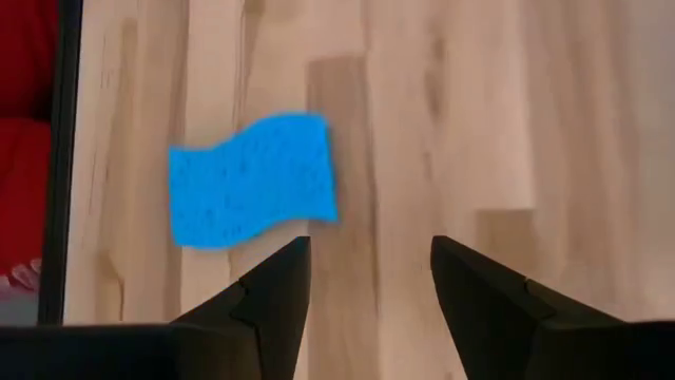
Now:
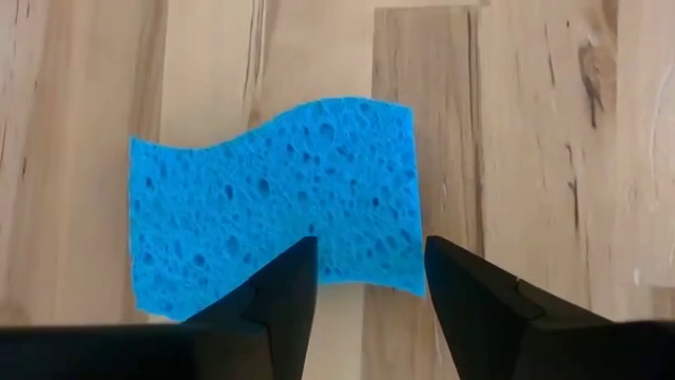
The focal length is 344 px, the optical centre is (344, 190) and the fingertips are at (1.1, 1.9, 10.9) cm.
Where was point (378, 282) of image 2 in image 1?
[314, 218]
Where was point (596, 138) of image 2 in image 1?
[436, 131]
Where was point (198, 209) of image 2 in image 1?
[208, 183]
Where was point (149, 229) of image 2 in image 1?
[180, 198]
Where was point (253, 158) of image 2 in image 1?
[236, 148]
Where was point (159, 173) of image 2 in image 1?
[186, 165]
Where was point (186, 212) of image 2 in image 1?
[201, 186]
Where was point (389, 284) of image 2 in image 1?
[321, 218]
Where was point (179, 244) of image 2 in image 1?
[198, 204]
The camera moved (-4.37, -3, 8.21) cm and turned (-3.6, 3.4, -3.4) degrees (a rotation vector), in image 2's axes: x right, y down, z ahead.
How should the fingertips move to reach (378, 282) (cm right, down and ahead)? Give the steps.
Match in image 1: (314, 218)
Lens distortion: small
Without the rotation = (314, 218) rotated by (3.6, -3.4, 3.4) degrees = (292, 194)
Disparity in y = 194 - 282 = -88 px
Pixels from centre = 194 - 190 = 4 px
Depth = (focal length * move down - pixels from centre * move ahead) / disparity = (344 * (-3) - 4 * 8.21) / (-88) = (-1032 - 32.84) / (-88) = -1064.84 / (-88) = 12.1 cm
Right of the camera = (x - centre x) * depth / focal length = (378 - 344) * 12.1 / 344 = 1.2 cm
Down from the camera = (y - centre y) * depth / focal length = (282 - 190) * 12.1 / 344 = 3.2 cm
Offset = (right, down, depth) - fingertips = (1.2, 3.2, 12.1) - (1.1, 1.9, 10.9) = (0.1, 1.3, 1.2) cm
Between the fingers? maybe
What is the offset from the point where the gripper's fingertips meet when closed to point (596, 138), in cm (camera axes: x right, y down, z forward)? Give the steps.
Match in image 1: (436, 131)
Lens distortion: small
Without the rotation = (436, 131) rotated by (3.6, -3.4, 3.4) degrees = (419, 114)
Disparity in x = 419 - 596 = -177 px
Pixels from centre = 419 - 344 = 75 px
Depth = (focal length * move right - pixels from centre * move ahead) / disparity = (344 * (-4.37) - 75 * 8.21) / (-177) = (-1503.28 - 615.75) / (-177) = -2119.03 / (-177) = 12.0 cm
Right of the camera = (x - centre x) * depth / focal length = (596 - 344) * 12.0 / 344 = 8.8 cm
Down from the camera = (y - centre y) * depth / focal length = (138 - 190) * 12.0 / 344 = -1.8 cm
Offset = (right, down, depth) - fingertips = (8.8, -1.8, 12.0) - (1.1, 1.9, 10.9) = (7.7, -3.7, 1.1) cm
Between the fingers? no
